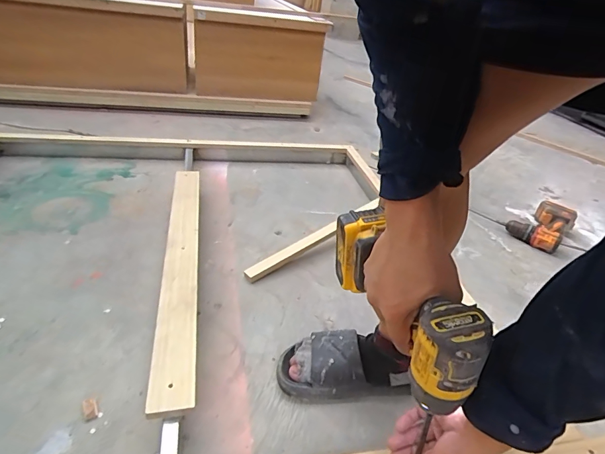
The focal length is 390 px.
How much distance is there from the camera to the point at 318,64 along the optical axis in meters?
1.681

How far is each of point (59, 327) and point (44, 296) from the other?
9.7 cm

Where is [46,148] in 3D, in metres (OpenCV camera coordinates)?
(-0.796, -0.243, 1.198)

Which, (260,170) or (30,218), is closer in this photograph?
(30,218)

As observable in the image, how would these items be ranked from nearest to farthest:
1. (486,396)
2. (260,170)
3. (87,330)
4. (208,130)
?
(486,396), (87,330), (260,170), (208,130)

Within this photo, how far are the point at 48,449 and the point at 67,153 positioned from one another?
944mm

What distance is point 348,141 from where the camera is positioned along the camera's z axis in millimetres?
1708

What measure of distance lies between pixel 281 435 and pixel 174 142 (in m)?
1.002

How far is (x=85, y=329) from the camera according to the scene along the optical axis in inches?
28.68

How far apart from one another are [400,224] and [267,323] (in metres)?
0.495

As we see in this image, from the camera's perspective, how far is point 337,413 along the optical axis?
0.663 metres

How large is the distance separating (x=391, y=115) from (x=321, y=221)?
752 mm

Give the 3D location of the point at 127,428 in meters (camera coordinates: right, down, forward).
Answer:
(-0.269, 0.310, 0.594)

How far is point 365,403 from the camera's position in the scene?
680mm

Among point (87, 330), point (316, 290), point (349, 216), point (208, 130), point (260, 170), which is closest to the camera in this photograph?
point (349, 216)

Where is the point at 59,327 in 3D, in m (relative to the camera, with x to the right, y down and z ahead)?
(-0.454, 0.187, 0.721)

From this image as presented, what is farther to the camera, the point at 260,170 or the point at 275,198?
the point at 260,170

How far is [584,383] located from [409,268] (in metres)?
0.156

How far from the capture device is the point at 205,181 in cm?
119.5

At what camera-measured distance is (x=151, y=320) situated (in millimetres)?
764

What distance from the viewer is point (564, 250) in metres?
1.117

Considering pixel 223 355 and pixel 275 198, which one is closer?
pixel 223 355

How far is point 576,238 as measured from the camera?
4.098 feet
